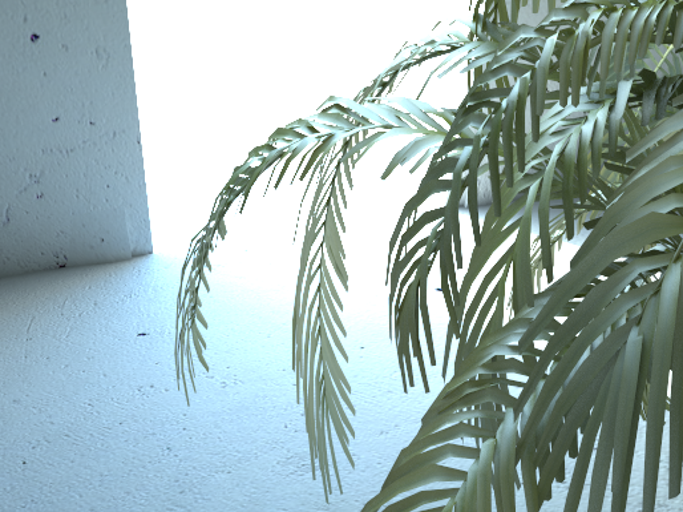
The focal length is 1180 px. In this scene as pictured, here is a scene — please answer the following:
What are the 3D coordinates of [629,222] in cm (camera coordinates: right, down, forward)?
(20, -2, 85)

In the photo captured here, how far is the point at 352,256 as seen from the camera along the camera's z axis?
2451 millimetres

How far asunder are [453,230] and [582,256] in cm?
10

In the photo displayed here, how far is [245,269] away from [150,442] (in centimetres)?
71

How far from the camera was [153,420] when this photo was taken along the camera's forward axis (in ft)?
6.01

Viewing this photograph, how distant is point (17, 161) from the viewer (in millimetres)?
2216

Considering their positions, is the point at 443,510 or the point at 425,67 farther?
the point at 425,67

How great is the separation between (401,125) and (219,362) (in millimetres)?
966

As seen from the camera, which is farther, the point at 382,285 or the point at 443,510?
the point at 382,285

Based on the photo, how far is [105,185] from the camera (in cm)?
234

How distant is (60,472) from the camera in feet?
5.59

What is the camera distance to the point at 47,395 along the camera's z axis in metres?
1.95

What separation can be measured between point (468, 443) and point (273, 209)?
3.76ft

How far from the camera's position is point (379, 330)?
2.09m

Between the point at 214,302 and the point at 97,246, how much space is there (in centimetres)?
36

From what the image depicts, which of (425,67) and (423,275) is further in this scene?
(425,67)

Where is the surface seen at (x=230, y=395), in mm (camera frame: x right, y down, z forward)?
(-178, 223, 1894)

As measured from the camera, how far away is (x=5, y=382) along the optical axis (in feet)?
6.59

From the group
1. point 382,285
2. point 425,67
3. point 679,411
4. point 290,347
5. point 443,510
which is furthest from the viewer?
point 425,67

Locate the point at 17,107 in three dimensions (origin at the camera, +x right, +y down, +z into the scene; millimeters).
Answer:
(-584, -268, 2092)

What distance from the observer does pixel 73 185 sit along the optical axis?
2313 millimetres

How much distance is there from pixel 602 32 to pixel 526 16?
1.36m

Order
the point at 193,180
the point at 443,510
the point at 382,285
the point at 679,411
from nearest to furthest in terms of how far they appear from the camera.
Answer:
1. the point at 679,411
2. the point at 443,510
3. the point at 382,285
4. the point at 193,180
